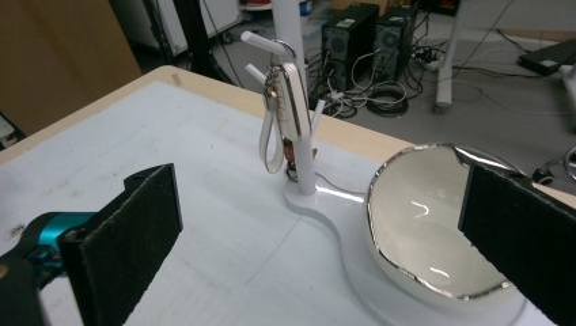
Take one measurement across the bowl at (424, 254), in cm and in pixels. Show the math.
Actual size ≈ 12.6 cm
Edges: (433, 144), (447, 306)
Apparent size = √((447 − 433)² + (306 − 144)²) = 163 px
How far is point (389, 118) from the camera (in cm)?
147.6
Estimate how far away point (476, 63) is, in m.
1.769
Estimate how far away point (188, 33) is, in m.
1.386
